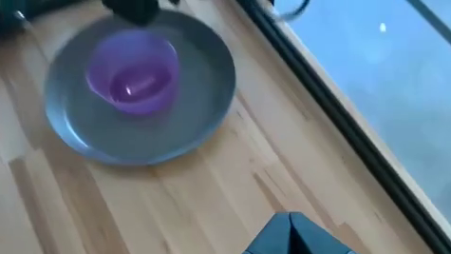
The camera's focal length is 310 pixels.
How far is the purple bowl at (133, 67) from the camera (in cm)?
46.2
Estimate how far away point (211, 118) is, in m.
0.44
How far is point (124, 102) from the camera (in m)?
0.44
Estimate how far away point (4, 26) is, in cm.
46.1
